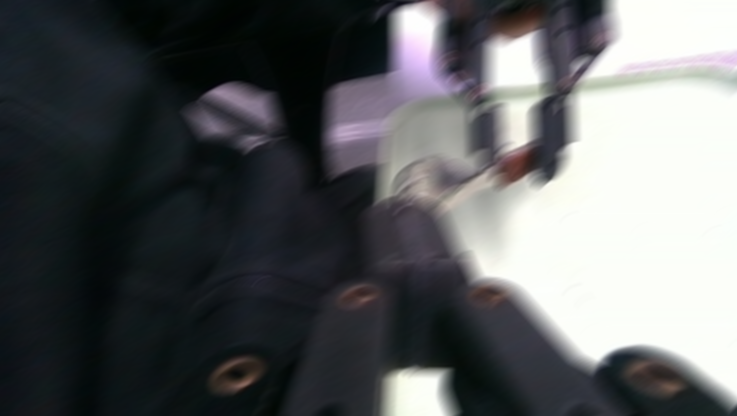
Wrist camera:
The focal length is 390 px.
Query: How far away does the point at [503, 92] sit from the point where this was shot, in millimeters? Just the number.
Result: 331
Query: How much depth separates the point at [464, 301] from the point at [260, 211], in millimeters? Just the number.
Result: 194
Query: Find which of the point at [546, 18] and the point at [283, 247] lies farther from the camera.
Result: point at [283, 247]
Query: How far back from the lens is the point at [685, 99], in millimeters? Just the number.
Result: 296
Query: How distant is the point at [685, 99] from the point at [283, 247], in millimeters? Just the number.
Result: 315
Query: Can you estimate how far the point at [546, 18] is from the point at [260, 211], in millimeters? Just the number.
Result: 201
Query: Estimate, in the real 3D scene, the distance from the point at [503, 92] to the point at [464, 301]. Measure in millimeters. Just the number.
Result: 298
